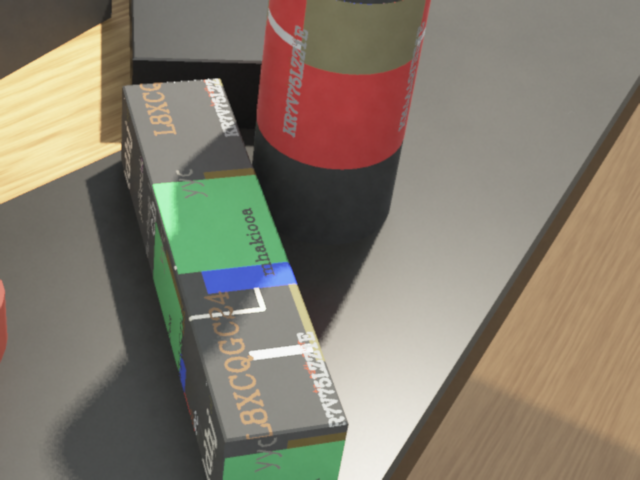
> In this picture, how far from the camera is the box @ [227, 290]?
Roughly 47 centimetres from the viewpoint.
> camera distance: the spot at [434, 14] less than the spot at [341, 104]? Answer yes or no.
no
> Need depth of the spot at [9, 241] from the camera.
I'd estimate 53 centimetres.
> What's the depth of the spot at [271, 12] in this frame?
I'd say 50 centimetres.
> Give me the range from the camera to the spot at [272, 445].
43 centimetres from the camera.
